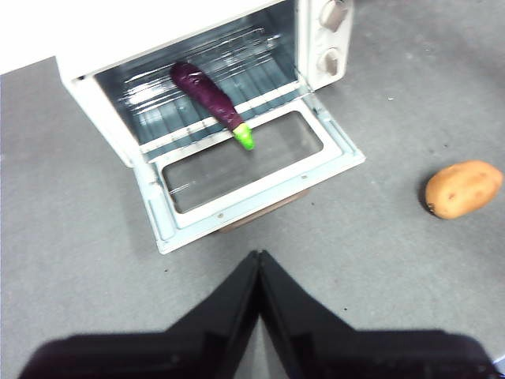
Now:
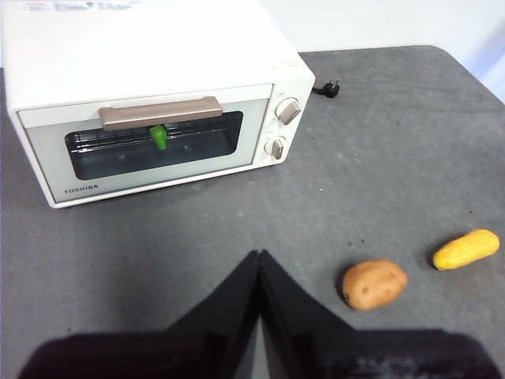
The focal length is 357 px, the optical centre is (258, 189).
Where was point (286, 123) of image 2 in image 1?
[334, 30]
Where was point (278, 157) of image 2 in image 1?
[334, 73]
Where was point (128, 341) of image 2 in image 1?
on the gripper
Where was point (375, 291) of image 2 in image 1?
[464, 196]
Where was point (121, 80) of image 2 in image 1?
[154, 27]
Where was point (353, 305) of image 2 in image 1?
[441, 214]
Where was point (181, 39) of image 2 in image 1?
out of view
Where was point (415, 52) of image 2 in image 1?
out of view
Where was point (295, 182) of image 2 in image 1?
[360, 97]
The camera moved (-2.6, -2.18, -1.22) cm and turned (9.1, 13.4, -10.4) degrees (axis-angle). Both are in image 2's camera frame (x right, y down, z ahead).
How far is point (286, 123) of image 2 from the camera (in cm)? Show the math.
Same point in image 1: (334, 30)
Lens distortion: small
With the camera's turn undone = (334, 30) rotated by (-9.1, -13.4, 10.4) degrees = (268, 105)
Shift in x = 268 - 286 = -18 px
Pixels from centre = 268 - 258 = 10 px
Depth = (focal length · move right - pixels from centre · move ahead) / shift = (357 · (-2.6) - 10 · (-1.22)) / (-18) = (-928.2 - (-12.2)) / (-18) = -916 / (-18) = 50.9 cm
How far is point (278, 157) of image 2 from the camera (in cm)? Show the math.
Same point in image 1: (334, 73)
Lens distortion: small
With the camera's turn undone = (334, 73) rotated by (-9.1, -13.4, 10.4) degrees = (262, 142)
Shift in x = 262 - 278 = -16 px
Pixels from centre = 262 - 258 = 4 px
Depth = (focal length · move right - pixels from centre · move ahead) / shift = (357 · (-2.6) - 4 · (-1.22)) / (-16) = (-928.2 - (-4.88)) / (-16) = -923.32 / (-16) = 57.7 cm
